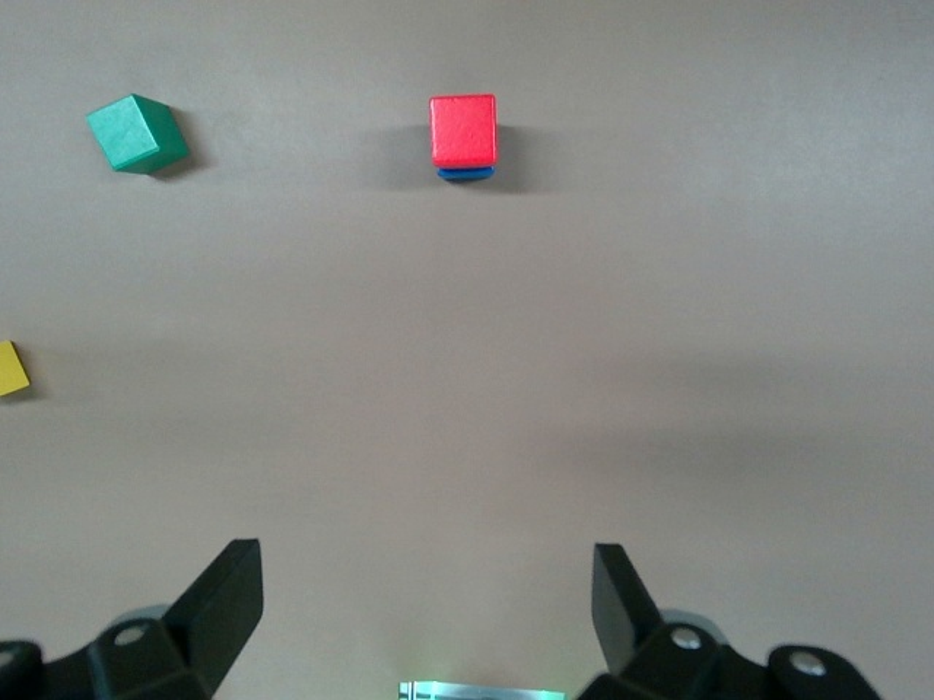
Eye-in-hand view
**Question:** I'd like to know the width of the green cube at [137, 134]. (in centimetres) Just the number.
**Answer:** 6.5

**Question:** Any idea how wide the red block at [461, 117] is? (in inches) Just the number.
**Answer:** 1.9

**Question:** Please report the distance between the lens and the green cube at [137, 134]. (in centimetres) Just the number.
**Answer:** 47.1

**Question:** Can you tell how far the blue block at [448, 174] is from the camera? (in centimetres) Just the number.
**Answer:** 47.9

